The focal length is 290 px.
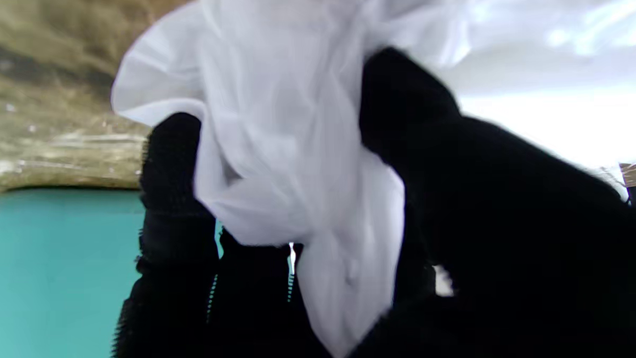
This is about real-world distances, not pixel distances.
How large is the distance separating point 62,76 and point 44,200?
0.14 meters

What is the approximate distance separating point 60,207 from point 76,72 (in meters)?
0.14

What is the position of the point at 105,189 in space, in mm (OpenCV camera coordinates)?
(-142, 7, 190)

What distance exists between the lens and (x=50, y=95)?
0.09 m

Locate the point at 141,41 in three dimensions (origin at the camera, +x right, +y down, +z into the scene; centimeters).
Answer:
(-4.3, -3.4, 6.9)

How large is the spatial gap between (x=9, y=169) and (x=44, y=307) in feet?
0.25

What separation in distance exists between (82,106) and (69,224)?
120 mm

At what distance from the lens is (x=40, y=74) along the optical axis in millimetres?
76

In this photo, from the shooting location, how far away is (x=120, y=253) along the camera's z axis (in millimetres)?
185

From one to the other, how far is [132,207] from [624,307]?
0.752 ft

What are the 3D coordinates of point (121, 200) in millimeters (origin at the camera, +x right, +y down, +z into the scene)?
(-133, 14, 193)

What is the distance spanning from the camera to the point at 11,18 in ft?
0.19

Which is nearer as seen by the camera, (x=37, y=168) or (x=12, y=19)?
(x=12, y=19)

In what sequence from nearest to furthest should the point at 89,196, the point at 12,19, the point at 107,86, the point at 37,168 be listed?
1. the point at 12,19
2. the point at 107,86
3. the point at 37,168
4. the point at 89,196

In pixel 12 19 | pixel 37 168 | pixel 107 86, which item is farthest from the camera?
pixel 37 168

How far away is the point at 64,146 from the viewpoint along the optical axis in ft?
0.40

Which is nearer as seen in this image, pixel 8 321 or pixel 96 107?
pixel 96 107

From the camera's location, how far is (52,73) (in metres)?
0.08

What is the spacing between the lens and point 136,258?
0.567ft

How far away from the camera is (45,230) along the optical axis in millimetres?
166

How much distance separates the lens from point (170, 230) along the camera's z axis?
92 millimetres

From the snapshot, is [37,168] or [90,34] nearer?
[90,34]

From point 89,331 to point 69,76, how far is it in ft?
0.52
